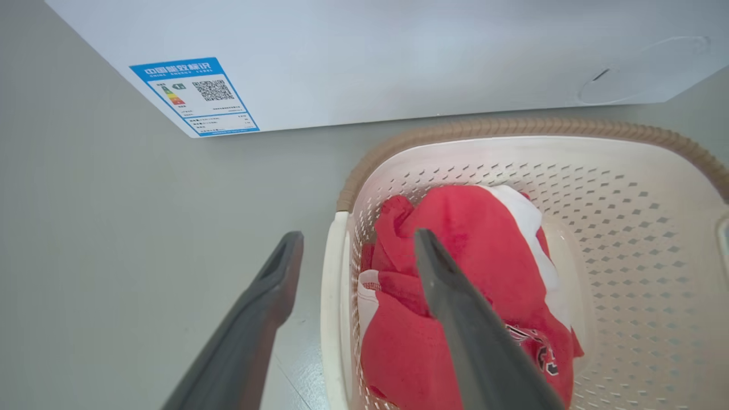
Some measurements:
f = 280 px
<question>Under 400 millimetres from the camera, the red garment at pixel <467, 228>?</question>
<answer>yes</answer>
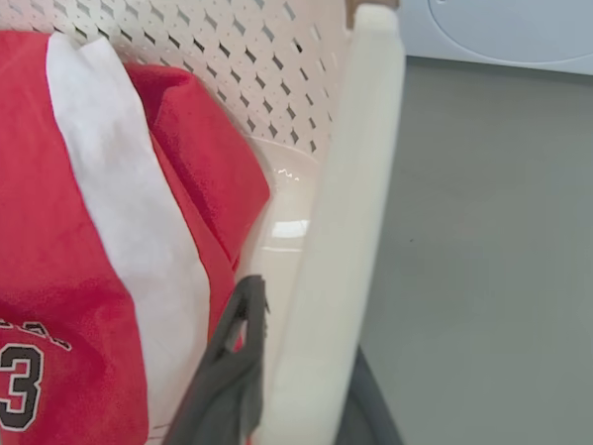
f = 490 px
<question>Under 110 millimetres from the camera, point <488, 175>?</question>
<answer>no</answer>
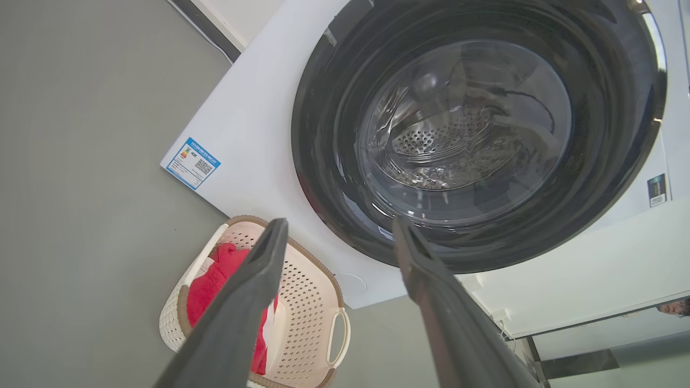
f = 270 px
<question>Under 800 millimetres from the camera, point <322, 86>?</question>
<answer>yes</answer>
